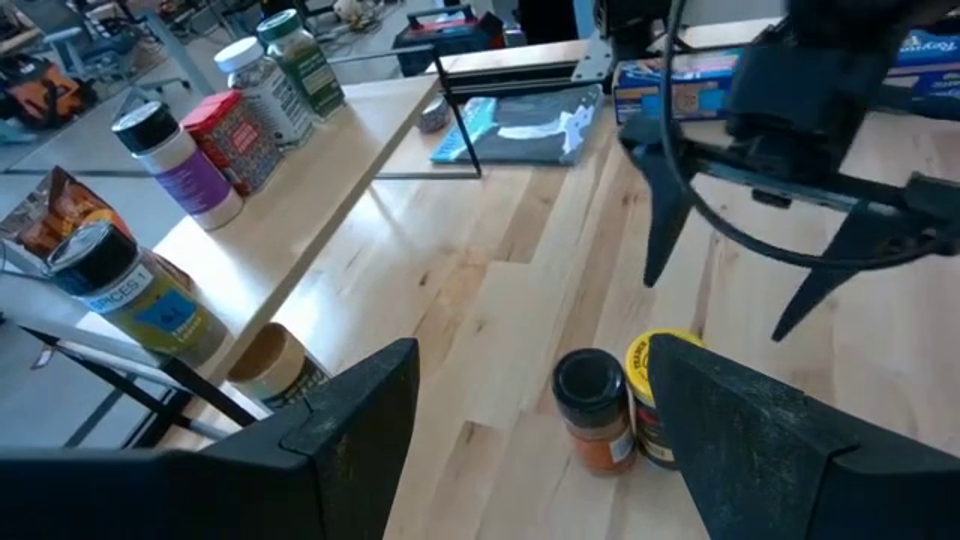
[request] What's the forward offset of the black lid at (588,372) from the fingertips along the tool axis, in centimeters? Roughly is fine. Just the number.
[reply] 16
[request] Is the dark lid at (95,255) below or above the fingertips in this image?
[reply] above
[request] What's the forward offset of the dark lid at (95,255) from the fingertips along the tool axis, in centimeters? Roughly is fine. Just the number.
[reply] 16
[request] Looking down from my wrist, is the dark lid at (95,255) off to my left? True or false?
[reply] true
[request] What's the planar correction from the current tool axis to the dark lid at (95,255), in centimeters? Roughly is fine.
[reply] 23 to the left, then 3 down
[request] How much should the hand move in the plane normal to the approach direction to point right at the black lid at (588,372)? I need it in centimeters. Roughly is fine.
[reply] 5 to the right, then 10 down
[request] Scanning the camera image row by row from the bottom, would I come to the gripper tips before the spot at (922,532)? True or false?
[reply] false
